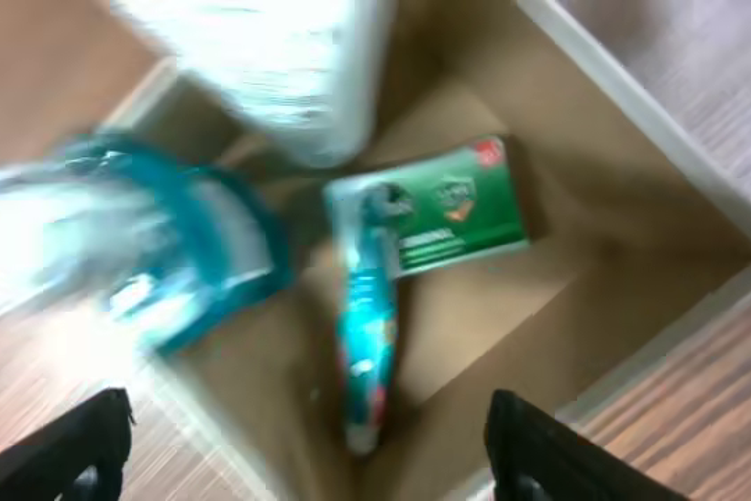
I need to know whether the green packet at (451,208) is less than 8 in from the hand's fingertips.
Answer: Yes
